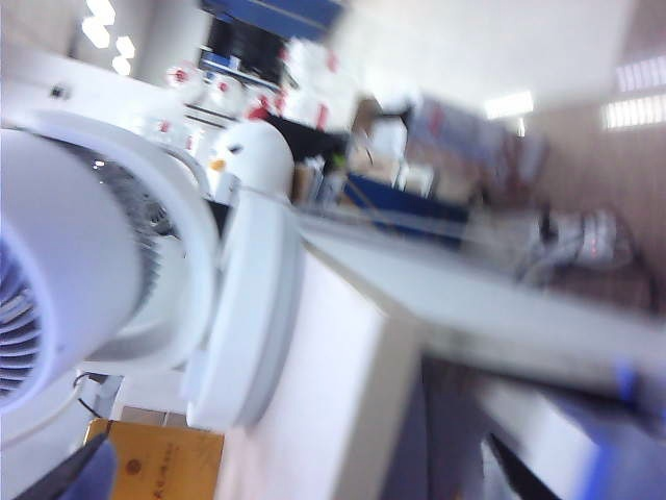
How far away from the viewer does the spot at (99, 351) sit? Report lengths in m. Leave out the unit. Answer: 0.421
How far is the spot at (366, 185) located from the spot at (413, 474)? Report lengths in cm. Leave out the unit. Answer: 110.5
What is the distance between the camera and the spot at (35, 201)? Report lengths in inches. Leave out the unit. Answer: 12.0
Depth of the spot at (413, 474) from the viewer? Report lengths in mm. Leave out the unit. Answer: 236
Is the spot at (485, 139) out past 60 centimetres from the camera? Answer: yes
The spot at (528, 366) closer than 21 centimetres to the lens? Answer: no
